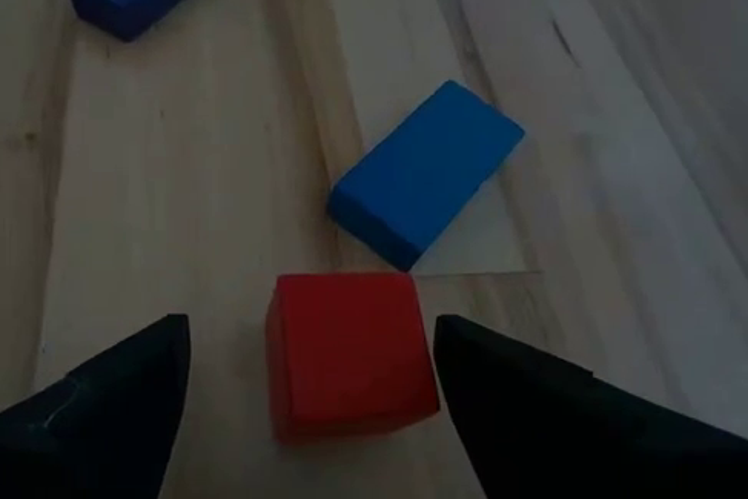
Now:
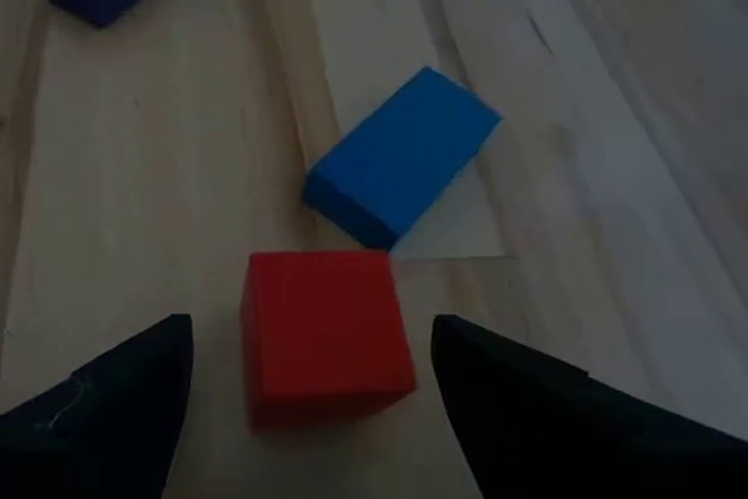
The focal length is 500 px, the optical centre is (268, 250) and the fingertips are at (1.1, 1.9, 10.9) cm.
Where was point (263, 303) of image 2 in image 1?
[292, 325]
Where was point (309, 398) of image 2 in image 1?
[336, 420]
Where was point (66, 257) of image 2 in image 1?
[96, 271]
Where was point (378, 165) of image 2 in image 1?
[402, 181]
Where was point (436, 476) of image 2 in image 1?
[454, 494]
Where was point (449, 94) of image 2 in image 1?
[472, 109]
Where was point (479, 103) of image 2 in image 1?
[503, 118]
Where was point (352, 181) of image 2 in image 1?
[375, 198]
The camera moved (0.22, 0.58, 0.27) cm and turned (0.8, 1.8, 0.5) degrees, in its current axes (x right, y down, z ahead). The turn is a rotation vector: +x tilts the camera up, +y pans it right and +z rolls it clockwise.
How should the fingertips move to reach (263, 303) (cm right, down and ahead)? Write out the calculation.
Match in image 1: (292, 325)
Lens distortion: small
Corrected for the turn = (292, 325) rotated by (-0.8, -1.8, -0.5) degrees = (277, 332)
Disparity in y = 332 - 303 = 29 px
Pixels from centre = 332 - 250 = 82 px
Depth = (focal length * move down - pixels from centre * move ahead) / disparity = (500 * 0.58 - 82 * 0.27) / 29 = (290 - 22.14) / 29 = 267.86 / 29 = 9.2 cm
Right of the camera = (x - centre x) * depth / focal length = (263 - 268) * 9.2 / 500 = -0.1 cm
Down from the camera = (y - centre y) * depth / focal length = (303 - 250) * 9.2 / 500 = 1.0 cm
From the fingertips = (right, down, depth) - fingertips = (-0.1, 1.0, 9.2) - (1.1, 1.9, 10.9) = (-1.2, -0.9, -1.7) cm
Between the fingers? maybe
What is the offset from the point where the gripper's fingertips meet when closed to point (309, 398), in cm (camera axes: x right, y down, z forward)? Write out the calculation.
Match in image 1: (336, 420)
Lens distortion: small
Corrected for the turn = (336, 420) rotated by (-0.8, -1.8, -0.5) degrees = (322, 427)
Disparity in y = 427 - 398 = 29 px
Pixels from centre = 427 - 250 = 177 px
Depth = (focal length * move down - pixels from centre * move ahead) / disparity = (500 * 0.58 - 177 * 0.27) / 29 = (290 - 47.79) / 29 = 242.21 / 29 = 8.4 cm
Right of the camera = (x - centre x) * depth / focal length = (309 - 268) * 8.4 / 500 = 0.7 cm
Down from the camera = (y - centre y) * depth / focal length = (398 - 250) * 8.4 / 500 = 2.5 cm
From the fingertips = (right, down, depth) - fingertips = (0.7, 2.5, 8.4) - (1.1, 1.9, 10.9) = (-0.4, 0.6, -2.5) cm
Between the fingers? maybe
